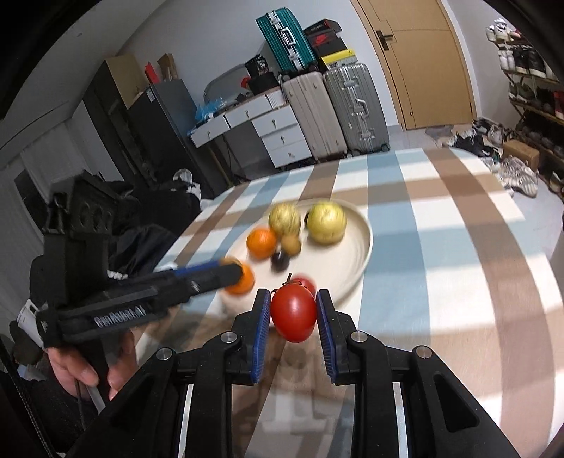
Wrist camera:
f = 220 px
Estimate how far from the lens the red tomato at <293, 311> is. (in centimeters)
11.2
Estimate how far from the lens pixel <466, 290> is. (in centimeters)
15.5
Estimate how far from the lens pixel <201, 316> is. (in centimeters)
27.2
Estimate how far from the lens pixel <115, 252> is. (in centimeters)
58.9
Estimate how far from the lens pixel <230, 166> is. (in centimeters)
250.0
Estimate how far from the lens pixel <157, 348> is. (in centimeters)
25.0
